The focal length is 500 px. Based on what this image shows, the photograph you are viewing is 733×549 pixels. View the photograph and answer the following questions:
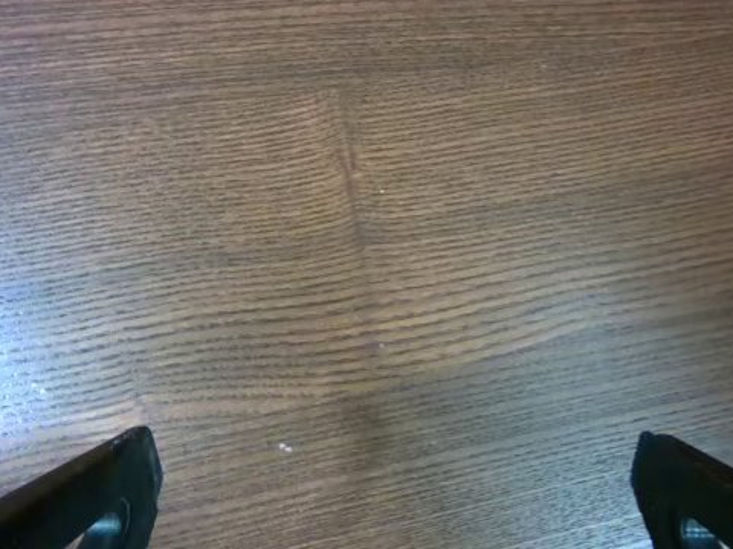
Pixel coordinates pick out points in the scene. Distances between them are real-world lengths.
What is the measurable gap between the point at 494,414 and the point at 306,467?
0.214 feet

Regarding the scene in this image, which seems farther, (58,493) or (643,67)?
(643,67)

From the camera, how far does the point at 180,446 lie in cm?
16.0

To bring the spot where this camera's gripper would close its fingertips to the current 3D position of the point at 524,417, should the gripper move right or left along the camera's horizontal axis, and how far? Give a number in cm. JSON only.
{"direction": "right", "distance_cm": 4.7}

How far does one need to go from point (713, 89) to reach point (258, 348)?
0.203 metres

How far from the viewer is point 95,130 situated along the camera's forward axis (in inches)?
6.61

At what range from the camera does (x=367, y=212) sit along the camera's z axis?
0.172 meters

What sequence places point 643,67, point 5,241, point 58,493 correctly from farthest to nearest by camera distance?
point 643,67 > point 5,241 > point 58,493

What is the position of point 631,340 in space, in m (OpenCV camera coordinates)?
(0.098, 0.025, 0.175)

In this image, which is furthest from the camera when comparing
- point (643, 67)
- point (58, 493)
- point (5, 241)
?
point (643, 67)

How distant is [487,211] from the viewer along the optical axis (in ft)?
0.576

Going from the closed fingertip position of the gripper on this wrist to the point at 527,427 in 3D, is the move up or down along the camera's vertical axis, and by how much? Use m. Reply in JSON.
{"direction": "down", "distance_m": 0.019}

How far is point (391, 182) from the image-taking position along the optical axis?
174mm

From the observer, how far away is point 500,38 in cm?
18.3

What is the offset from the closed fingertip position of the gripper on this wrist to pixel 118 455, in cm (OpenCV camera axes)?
(-4.9, -0.5, -1.0)

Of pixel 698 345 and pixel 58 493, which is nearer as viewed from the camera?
pixel 58 493

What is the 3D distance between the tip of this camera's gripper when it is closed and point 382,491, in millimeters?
78

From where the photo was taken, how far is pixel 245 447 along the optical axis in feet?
0.529

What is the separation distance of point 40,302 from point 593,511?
7.68 inches

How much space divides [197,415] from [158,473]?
0.063 meters

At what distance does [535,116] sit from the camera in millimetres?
181

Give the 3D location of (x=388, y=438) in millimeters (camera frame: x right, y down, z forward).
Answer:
(8, 55, 165)

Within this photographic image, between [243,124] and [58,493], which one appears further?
[243,124]

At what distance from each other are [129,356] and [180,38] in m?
0.107

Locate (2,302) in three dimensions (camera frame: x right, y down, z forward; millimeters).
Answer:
(-111, 9, 160)

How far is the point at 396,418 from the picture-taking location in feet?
0.543

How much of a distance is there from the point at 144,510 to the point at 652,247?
0.590ft
